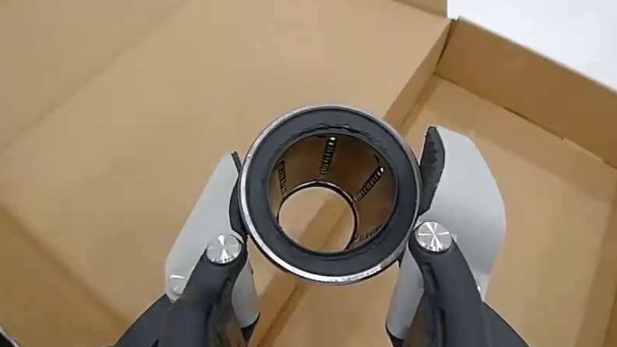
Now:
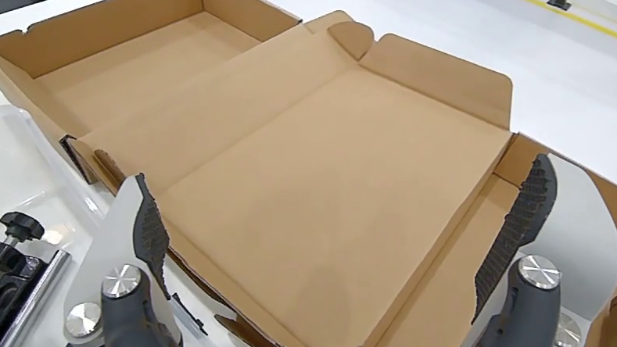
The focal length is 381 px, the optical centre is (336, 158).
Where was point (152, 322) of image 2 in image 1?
on the gripper
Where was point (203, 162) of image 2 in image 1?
[44, 110]
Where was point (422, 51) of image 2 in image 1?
out of view
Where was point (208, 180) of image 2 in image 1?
[49, 134]
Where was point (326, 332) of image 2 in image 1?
hidden
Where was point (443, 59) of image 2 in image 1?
out of view
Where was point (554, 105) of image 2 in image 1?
out of view
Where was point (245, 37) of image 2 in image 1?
out of view
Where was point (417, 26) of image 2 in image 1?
out of view
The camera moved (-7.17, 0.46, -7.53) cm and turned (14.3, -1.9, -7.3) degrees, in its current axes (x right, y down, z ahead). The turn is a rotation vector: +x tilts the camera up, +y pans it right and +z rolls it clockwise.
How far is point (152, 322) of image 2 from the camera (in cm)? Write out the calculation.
In image 1: it moves with the camera, so can't triangulate
Estimated depth ≈ 7.8 cm
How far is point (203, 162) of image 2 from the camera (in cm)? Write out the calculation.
In image 1: (44, 110)
Lens distortion: small
Corrected for the turn = (44, 110) rotated by (-14.3, 1.9, 7.3) degrees = (69, 171)
Shift in x = 69 - 203 = -134 px
Pixels from centre = 69 - 336 = -267 px
Depth = (focal length × move right - pixels from centre × move ahead) / shift = (381 × (-7.17) - (-267) × (-7.53)) / (-134) = (-2731.77 - 2010.51) / (-134) = -4742.28 / (-134) = 35.4 cm
